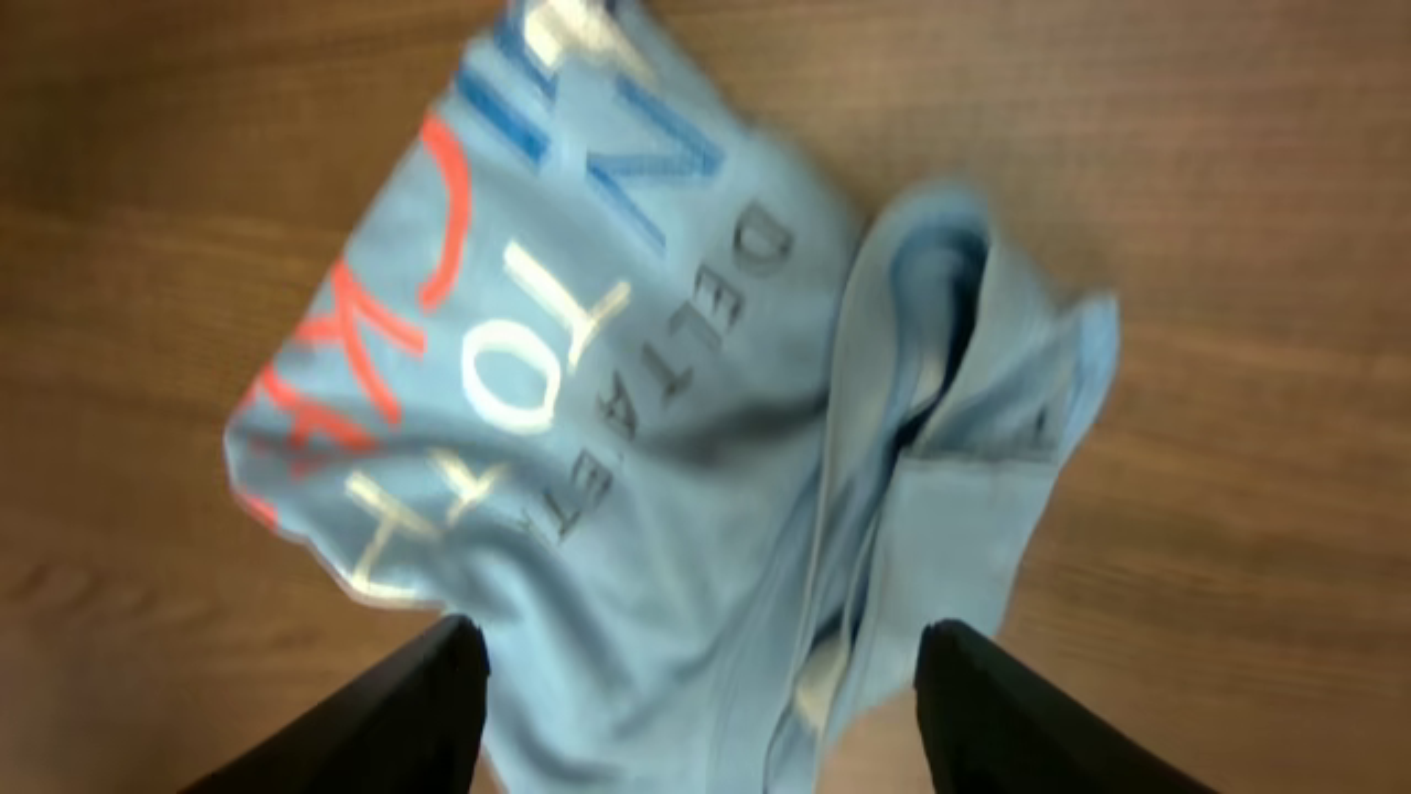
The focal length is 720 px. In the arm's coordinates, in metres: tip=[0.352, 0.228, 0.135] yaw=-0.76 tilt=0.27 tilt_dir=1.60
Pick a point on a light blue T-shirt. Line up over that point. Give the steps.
Light blue T-shirt: pixel (653, 420)
Where the gripper would land: (776, 433)
Offset right in the image ≈ -0.032 m
Offset up in the image ≈ 0.004 m
Image right, in the arm's axes = (cos(yaw), sin(yaw)) = (cos(-0.76), sin(-0.76)) = (0.725, -0.689)
Image up, in the arm's axes = (-sin(yaw), cos(yaw)) = (0.689, 0.725)
Move = offset right × image right + offset up × image up = -0.032 × (0.725, -0.689) + 0.004 × (0.689, 0.725) = (-0.020, 0.025) m
Target = tip + move = (0.352, 0.228) + (-0.020, 0.025) = (0.332, 0.253) m
Length of the move = √((-0.020)² + 0.025²) = 0.032 m
Already lined up (within 0.02 m)? 0.032 ≥ 0.02, so no
